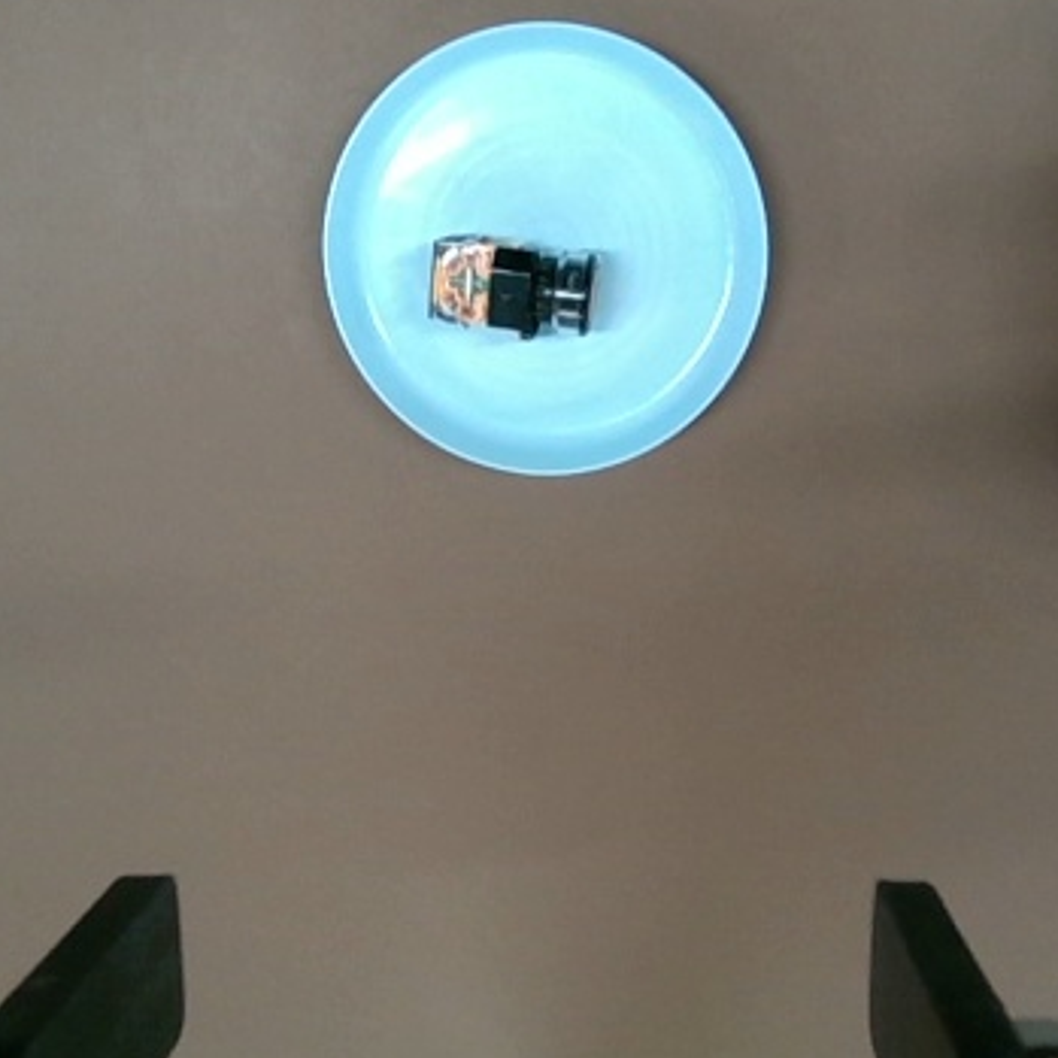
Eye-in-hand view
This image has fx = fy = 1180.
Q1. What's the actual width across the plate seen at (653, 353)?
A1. approximately 7.3 inches

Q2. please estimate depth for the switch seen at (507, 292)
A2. approximately 18.8 inches

